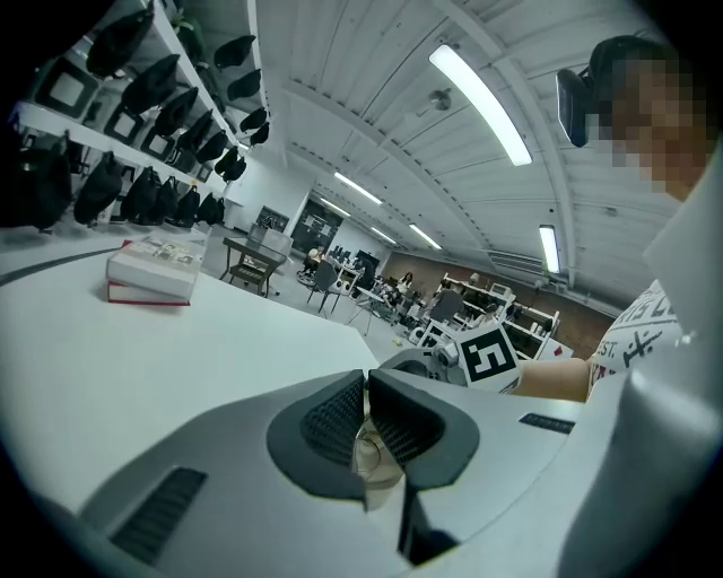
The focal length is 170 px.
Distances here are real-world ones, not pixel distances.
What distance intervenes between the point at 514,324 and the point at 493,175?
108.52 inches

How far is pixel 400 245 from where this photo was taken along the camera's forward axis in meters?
4.691

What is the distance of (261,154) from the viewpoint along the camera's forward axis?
11.265 feet

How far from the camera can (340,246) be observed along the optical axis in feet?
15.286

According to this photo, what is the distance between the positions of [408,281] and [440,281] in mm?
863

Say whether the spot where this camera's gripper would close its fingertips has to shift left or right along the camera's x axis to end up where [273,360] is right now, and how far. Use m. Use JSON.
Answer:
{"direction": "left", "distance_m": 0.178}

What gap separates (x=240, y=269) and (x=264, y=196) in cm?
319.7

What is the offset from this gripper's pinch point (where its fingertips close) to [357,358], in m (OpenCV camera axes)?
(-0.022, 0.151, 0.350)

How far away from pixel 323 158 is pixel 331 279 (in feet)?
10.377

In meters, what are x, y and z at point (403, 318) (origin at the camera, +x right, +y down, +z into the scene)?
(1.093, 0.863, 4.396)

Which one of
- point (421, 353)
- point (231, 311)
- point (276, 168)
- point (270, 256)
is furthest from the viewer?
point (276, 168)

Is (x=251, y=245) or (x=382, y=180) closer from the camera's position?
(x=251, y=245)

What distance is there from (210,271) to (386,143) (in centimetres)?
315.8

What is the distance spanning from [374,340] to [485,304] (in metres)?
2.713

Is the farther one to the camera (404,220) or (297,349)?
(404,220)

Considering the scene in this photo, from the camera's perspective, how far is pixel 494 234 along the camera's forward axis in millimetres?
2968

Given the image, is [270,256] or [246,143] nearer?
[270,256]

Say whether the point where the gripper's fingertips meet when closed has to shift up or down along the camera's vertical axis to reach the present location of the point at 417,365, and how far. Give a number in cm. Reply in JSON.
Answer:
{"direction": "down", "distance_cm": 5.7}

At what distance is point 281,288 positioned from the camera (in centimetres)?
284.2

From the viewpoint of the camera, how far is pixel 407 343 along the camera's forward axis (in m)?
3.459

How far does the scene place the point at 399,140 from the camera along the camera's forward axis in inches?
79.90

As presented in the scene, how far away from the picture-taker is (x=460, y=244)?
163.65 inches

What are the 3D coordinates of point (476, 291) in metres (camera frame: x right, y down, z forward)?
(2.745, 0.131, 3.677)

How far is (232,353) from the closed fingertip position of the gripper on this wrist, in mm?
276

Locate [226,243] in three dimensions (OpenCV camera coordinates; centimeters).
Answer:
(-135.7, -43.2, 140.8)

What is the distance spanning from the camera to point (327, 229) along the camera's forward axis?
15.327 feet

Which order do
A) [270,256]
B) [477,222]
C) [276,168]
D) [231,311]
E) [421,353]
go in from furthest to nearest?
[276,168] > [477,222] > [270,256] > [231,311] > [421,353]
